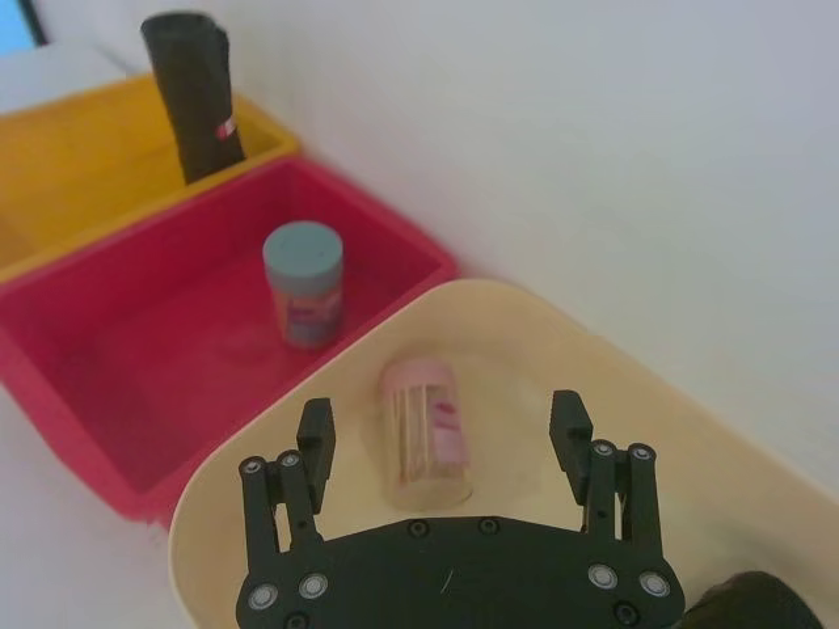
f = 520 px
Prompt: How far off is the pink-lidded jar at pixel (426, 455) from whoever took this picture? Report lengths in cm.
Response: 28.5 centimeters

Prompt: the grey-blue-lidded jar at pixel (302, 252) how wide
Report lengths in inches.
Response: 1.7 inches

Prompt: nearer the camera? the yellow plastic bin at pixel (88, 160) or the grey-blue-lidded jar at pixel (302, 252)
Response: the grey-blue-lidded jar

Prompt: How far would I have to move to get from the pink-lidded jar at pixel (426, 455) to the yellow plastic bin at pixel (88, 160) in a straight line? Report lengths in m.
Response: 0.406 meters

